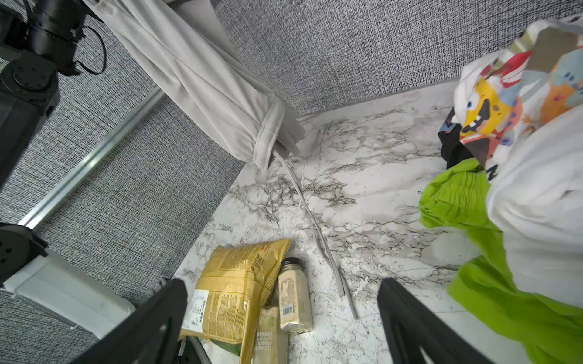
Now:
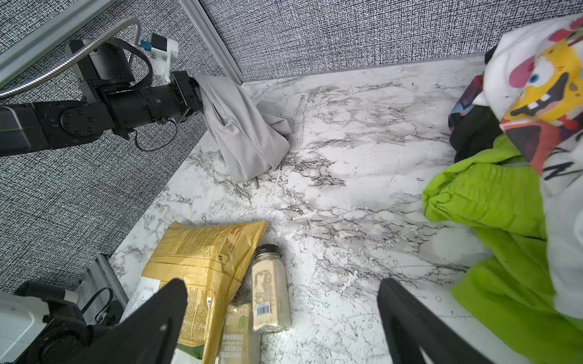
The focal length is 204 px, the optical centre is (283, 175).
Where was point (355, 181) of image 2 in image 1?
[364, 199]
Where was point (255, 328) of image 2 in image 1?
[282, 326]
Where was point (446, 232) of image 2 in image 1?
[445, 237]
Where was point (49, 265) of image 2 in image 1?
[128, 285]
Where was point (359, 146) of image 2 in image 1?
[367, 168]
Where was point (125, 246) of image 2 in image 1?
[181, 269]
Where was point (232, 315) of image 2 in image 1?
[264, 317]
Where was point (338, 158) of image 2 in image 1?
[350, 180]
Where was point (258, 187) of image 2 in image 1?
[284, 212]
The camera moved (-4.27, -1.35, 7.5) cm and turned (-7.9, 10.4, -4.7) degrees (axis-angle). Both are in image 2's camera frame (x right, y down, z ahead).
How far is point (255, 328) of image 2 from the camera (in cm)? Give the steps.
Match in image 1: (282, 326)
Lens distortion: small, but non-square pixels can throw off triangulation
Depth by eye ≈ 26.5 cm
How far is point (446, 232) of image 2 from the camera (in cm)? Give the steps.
Match in image 1: (445, 237)
Lens distortion: small
Without the rotation = (445, 237) rotated by (7.9, -10.4, 4.7) degrees = (384, 212)
Parallax in x = 384 - 446 = -62 px
Pixels from centre = 384 - 283 = 101 px
Depth = (focal length · move right - pixels from centre · move ahead) / parallax = (204 · (-4.27) - 101 · 7.5) / (-62) = (-871.08 - 757.5) / (-62) = -1628.58 / (-62) = 26.3 cm
